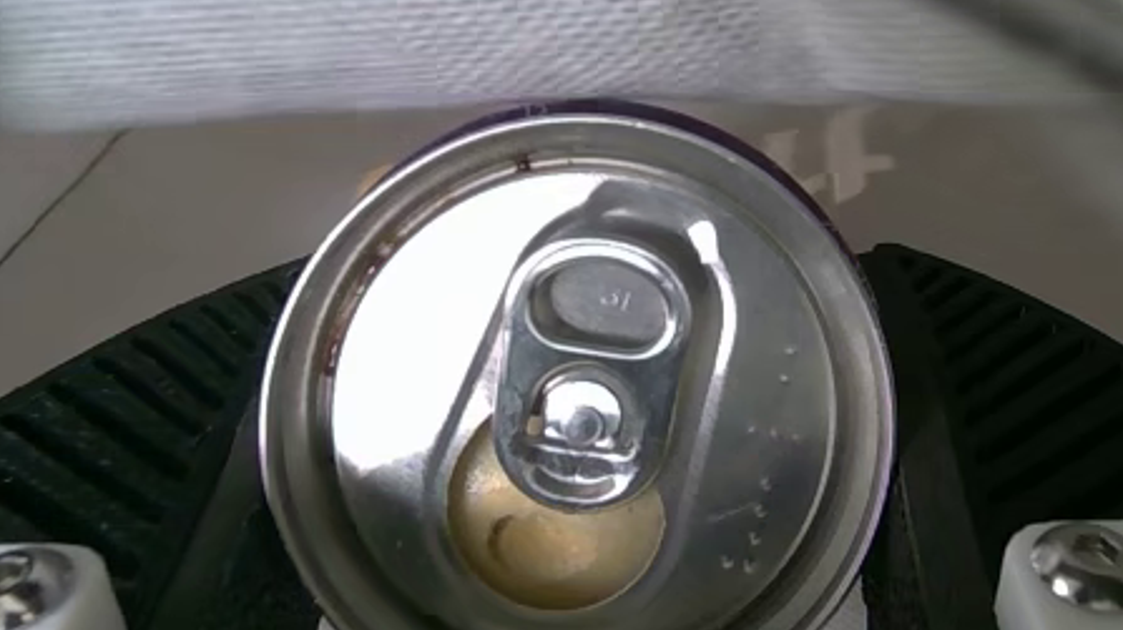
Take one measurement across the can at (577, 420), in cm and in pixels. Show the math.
Physical span ~ 5.3 cm
Edge pixels: (262, 420), (893, 420)
Apparent span = 893 - 262 = 631 px
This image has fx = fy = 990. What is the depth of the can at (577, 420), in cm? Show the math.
Distance from the camera = focal length * physical span / apparent span = 990 * 5.3 / 631 = 8.3 cm
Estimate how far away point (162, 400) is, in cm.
8.7
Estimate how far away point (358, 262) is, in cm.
8.5
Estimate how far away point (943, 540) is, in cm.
7.5
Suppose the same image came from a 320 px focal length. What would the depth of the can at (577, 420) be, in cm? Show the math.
Distance from the camera = focal length * physical span / apparent span = 320 * 5.3 / 631 = 2.7 cm
